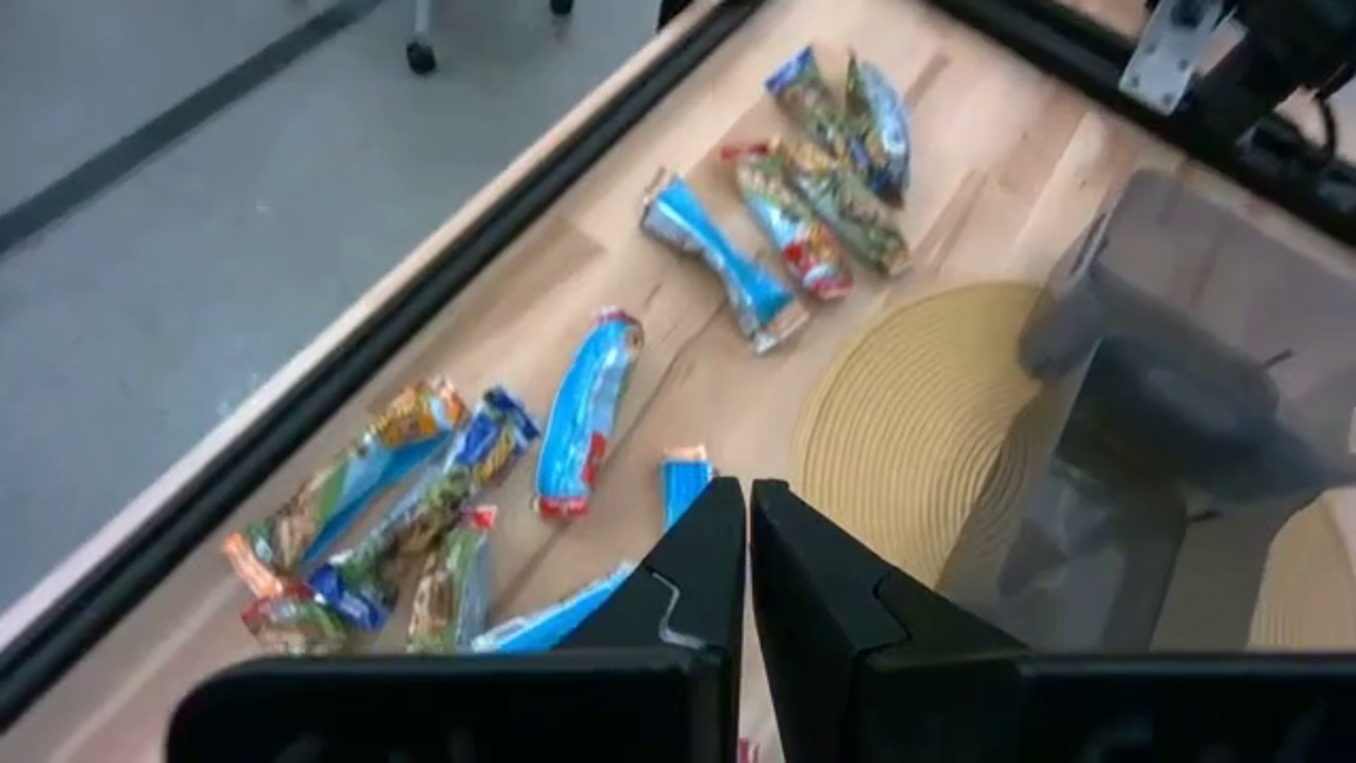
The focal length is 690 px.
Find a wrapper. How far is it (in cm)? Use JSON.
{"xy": [770, 314], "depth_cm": 42.4}
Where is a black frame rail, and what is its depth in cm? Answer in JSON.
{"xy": [77, 622], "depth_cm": 30.5}
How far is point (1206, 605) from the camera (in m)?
0.374
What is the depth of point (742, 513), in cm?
9.0
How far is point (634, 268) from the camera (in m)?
0.442
